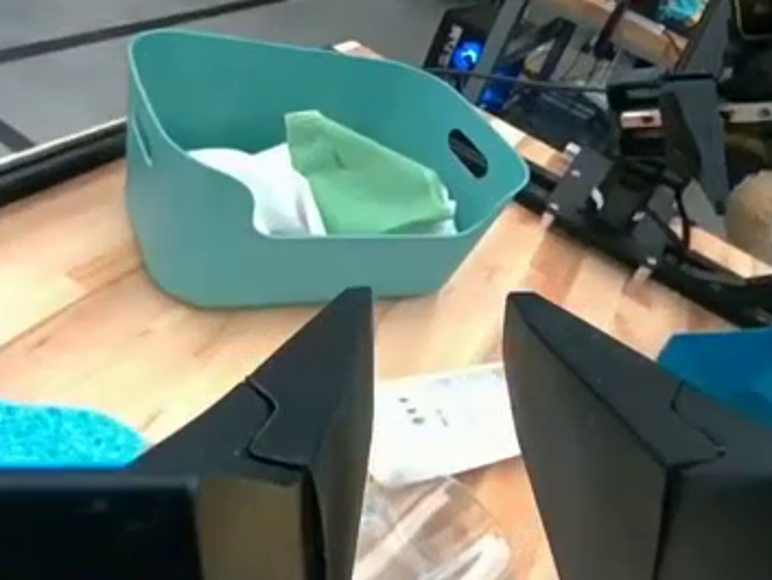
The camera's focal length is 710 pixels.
(1) How distant is the green cloth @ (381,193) from the gripper fingertips? Round it.
Solution: approximately 41 cm
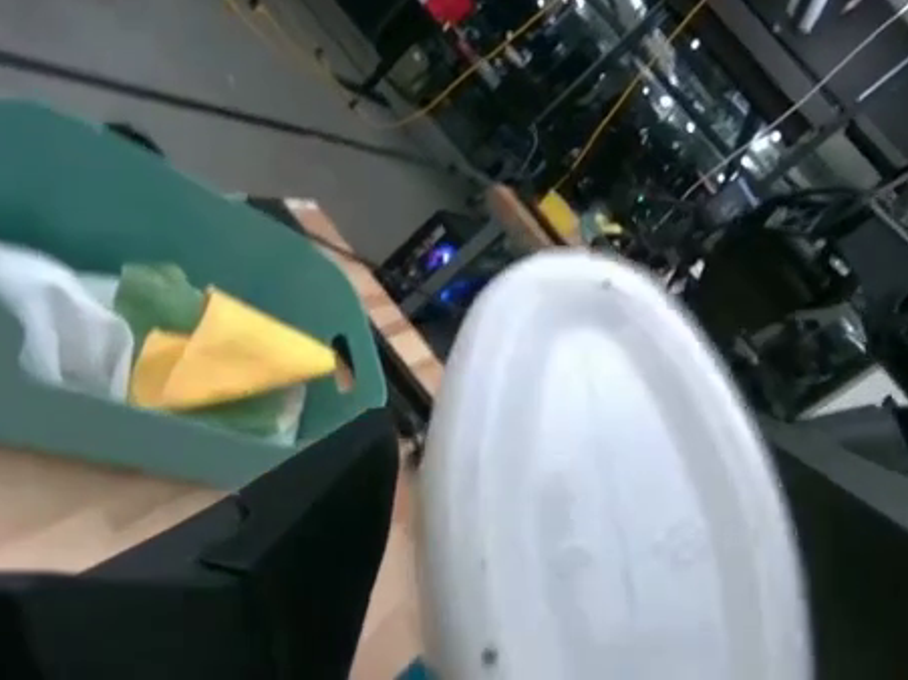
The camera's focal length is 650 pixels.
(2) How distant is the white cloth @ (77,338) from the gripper fingertips? Round it.
Solution: approximately 37 cm
